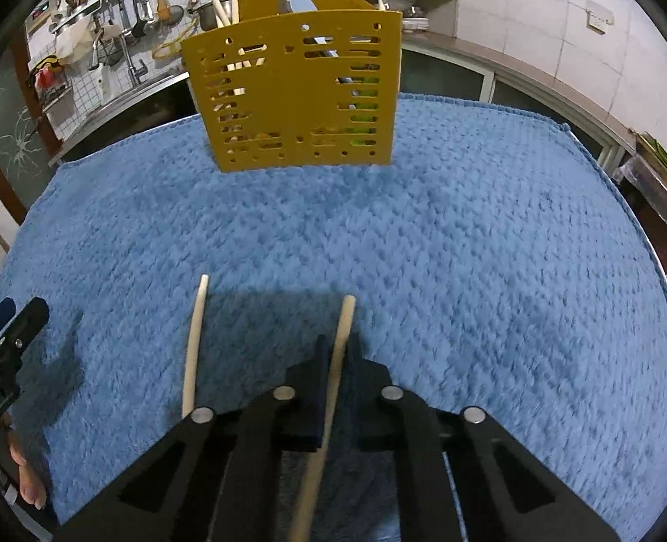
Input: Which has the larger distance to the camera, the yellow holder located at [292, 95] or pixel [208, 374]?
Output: yellow holder located at [292, 95]
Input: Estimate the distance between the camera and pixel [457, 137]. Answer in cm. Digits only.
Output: 24
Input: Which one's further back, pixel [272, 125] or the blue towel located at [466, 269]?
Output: pixel [272, 125]
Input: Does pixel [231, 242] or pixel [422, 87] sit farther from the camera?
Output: pixel [422, 87]
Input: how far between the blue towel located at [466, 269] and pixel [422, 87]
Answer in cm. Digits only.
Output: 121
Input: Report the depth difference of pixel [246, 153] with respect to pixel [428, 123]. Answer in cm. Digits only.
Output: -5
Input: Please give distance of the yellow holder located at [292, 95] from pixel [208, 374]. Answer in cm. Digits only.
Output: 19
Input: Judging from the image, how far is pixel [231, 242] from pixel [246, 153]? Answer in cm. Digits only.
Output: 9
